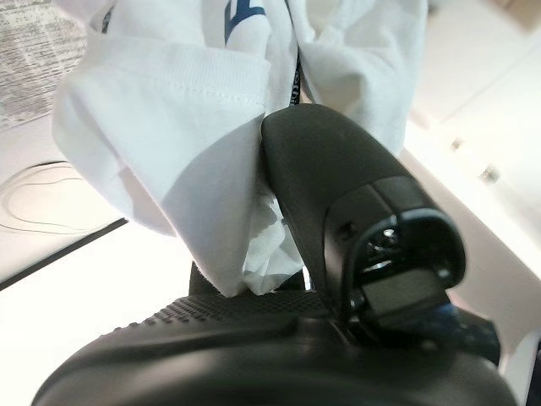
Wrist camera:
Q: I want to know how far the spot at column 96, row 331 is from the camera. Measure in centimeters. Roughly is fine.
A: ~194 cm
